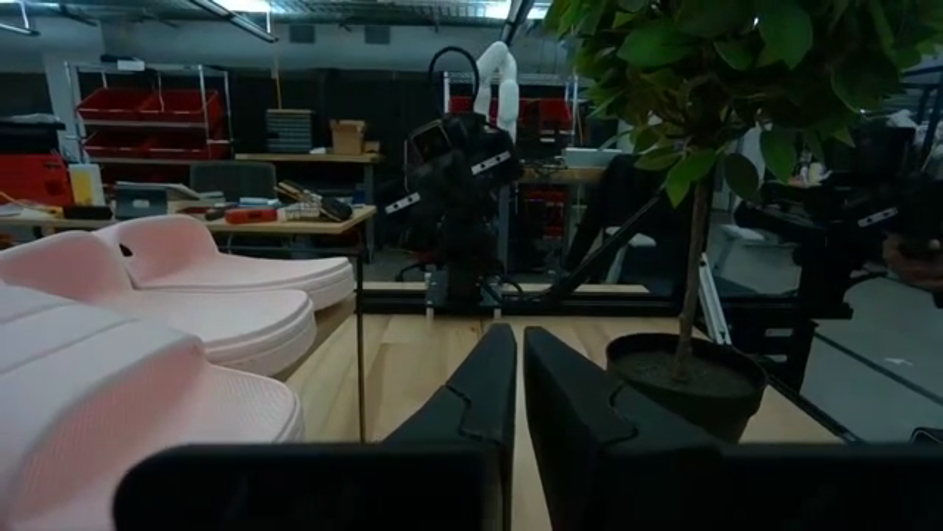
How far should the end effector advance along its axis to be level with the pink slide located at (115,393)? Roughly 2.7 centimeters.
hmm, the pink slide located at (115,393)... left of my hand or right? Left.
